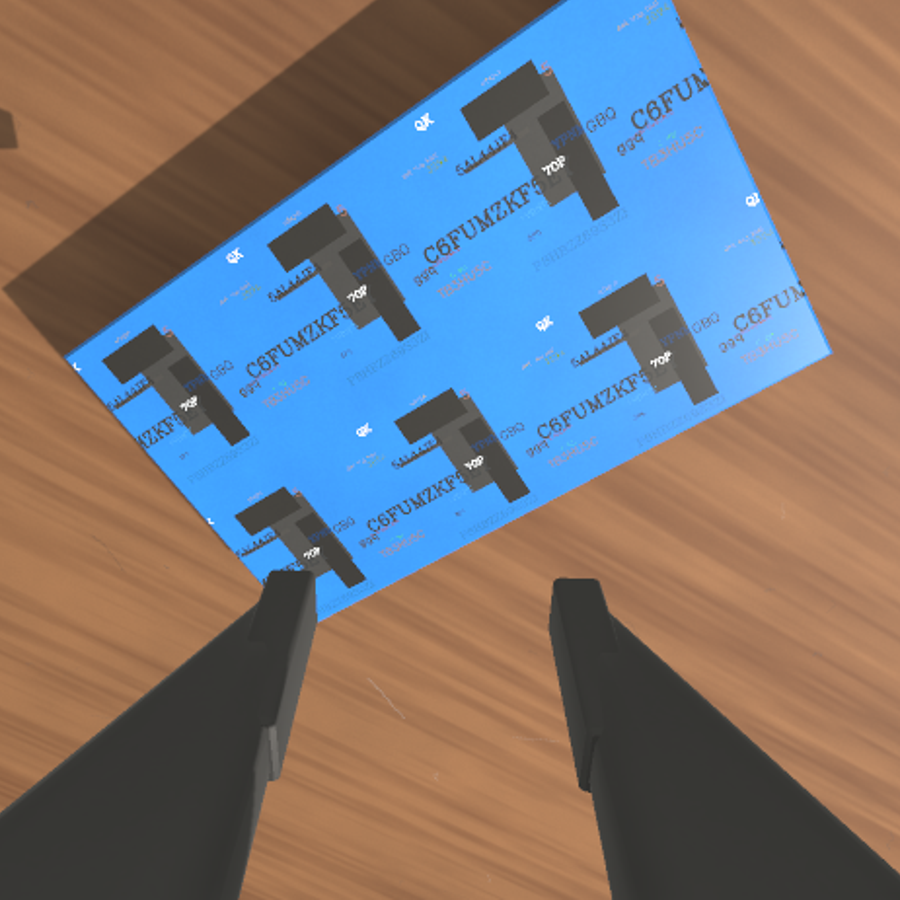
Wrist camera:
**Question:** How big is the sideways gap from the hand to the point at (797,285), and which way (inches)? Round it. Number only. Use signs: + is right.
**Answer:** 3

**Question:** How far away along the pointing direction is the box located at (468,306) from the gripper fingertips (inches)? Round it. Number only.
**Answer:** 4

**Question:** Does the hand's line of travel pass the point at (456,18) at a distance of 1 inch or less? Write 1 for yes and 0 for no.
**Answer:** 0

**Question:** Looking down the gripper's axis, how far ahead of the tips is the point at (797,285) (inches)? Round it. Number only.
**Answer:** 4

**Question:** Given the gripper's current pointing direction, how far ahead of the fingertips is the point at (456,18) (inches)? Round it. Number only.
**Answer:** 5

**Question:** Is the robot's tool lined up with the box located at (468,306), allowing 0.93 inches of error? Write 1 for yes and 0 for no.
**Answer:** 1

